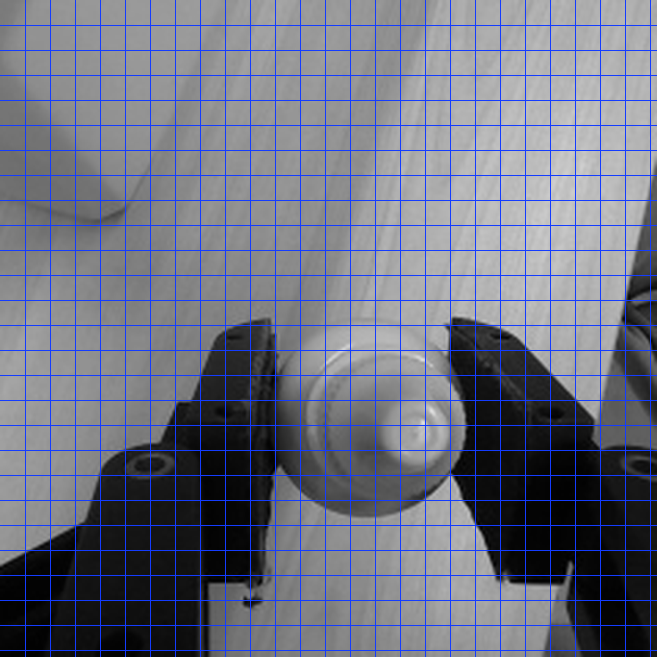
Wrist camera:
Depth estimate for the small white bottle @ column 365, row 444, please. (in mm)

81 millimeters.

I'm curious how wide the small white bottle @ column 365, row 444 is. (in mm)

28 millimeters.

